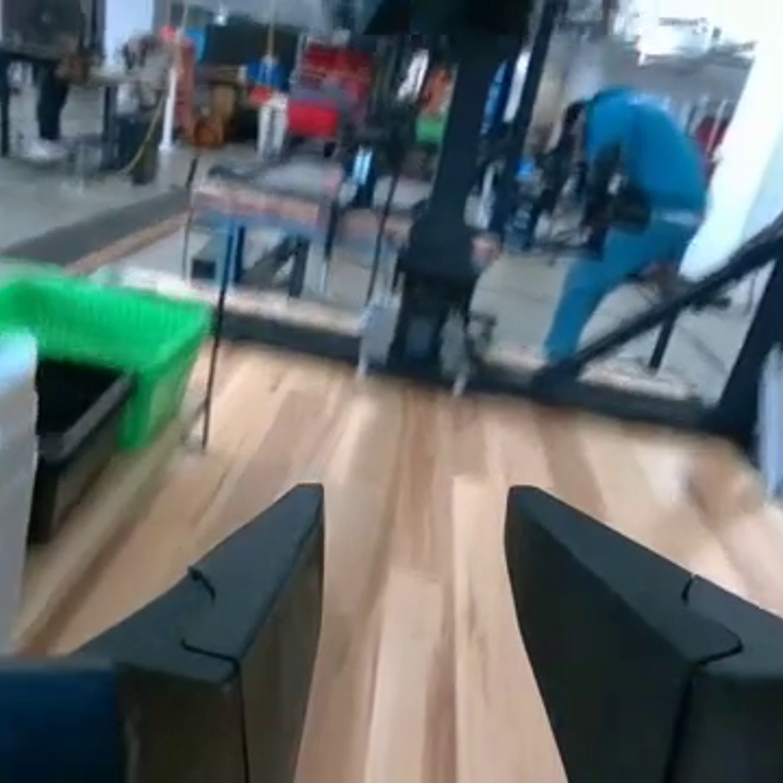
**Question:** Straight-line distance, gripper fingertips to the green basket near (125,329)?
**Answer:** 0.436 metres

